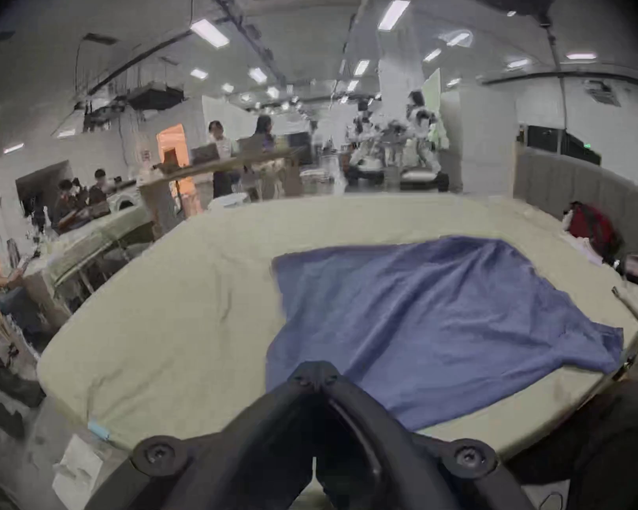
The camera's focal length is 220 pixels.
Please compute the straight-line distance between the point at (294, 229) and the point at (141, 167). Use meters. Return JSON.
=> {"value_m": 7.61}
farther from camera: the point at (177, 119) or the point at (452, 430)? Return JSON.
=> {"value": "point at (177, 119)"}
How far into the scene is the point at (141, 167), counting from the camera? Use meters. Return JSON.
=> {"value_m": 5.27}
How much distance lies between the point at (177, 119) and the point at (479, 169), point to point? Use meters. Return JSON.
=> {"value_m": 7.75}
is the point at (294, 229) closer than 0.32 metres to the camera
Return JSON.
=> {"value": false}
How far does the point at (412, 398) lie from the point of view of this shot? Use meters. Return JSON.
=> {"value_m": 0.21}
So how far away from us is the point at (479, 169) in this picture? Use meters. Return JSON.
=> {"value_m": 2.63}
